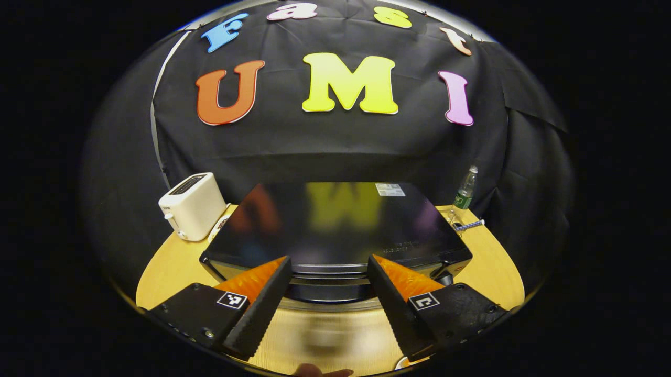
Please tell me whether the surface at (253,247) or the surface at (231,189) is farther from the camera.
the surface at (231,189)

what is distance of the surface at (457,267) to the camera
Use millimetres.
around 128 millimetres

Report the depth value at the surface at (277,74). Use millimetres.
around 397 millimetres

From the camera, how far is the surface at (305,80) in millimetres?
around 419 millimetres

